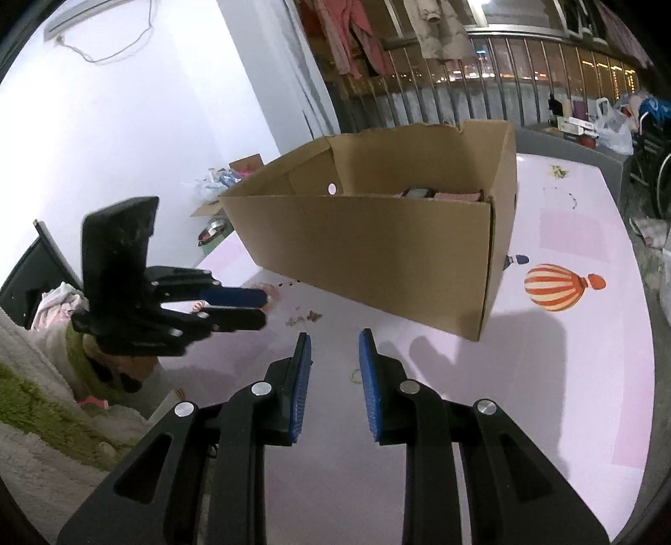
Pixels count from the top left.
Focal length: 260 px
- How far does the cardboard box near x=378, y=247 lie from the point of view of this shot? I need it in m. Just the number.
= 0.165
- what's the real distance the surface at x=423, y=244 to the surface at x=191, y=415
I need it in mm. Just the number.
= 135
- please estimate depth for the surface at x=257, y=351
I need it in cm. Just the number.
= 23.5
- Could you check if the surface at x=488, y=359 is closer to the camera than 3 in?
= nope
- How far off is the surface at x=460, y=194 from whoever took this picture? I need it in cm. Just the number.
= 29.8
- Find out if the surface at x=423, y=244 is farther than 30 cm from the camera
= nope
